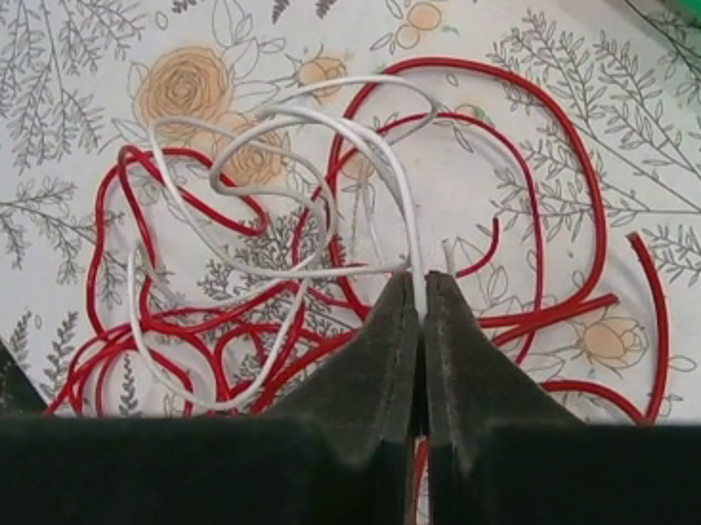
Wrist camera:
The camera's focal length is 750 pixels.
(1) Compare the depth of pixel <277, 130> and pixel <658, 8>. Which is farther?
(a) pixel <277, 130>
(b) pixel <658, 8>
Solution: a
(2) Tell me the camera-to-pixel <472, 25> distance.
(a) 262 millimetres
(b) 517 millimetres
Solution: a
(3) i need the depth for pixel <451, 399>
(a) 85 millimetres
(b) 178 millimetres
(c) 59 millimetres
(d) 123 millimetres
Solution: a
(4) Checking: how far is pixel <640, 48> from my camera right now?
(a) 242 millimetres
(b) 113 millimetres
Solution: a
